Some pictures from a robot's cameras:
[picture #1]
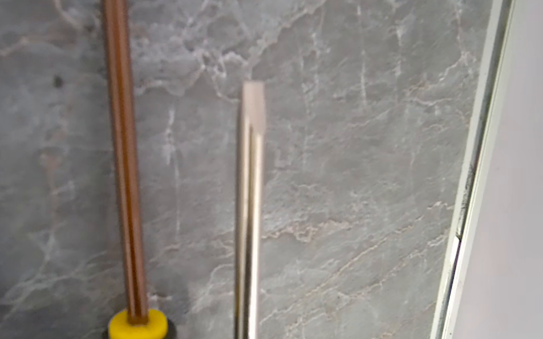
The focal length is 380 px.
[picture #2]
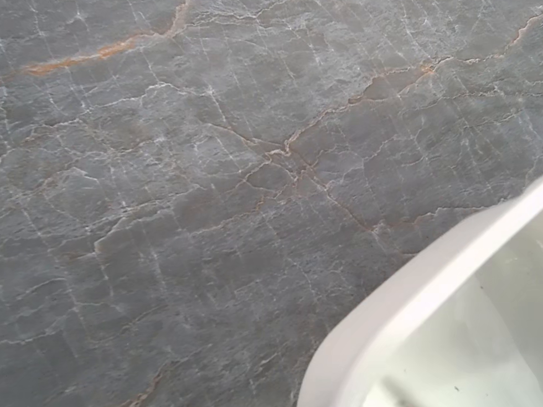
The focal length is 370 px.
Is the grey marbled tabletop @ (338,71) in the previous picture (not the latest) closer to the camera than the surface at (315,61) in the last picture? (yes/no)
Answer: yes
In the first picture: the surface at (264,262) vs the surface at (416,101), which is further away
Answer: the surface at (416,101)
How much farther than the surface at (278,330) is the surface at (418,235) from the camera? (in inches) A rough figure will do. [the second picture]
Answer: 1 in
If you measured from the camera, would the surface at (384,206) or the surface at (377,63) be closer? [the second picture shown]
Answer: the surface at (384,206)
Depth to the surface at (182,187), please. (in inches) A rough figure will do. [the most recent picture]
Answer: 8 in
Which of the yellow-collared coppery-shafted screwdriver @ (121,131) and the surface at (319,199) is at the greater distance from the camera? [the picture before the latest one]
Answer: the surface at (319,199)
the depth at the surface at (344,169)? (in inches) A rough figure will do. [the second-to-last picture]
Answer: 5 in
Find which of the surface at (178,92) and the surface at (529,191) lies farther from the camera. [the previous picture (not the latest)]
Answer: the surface at (529,191)
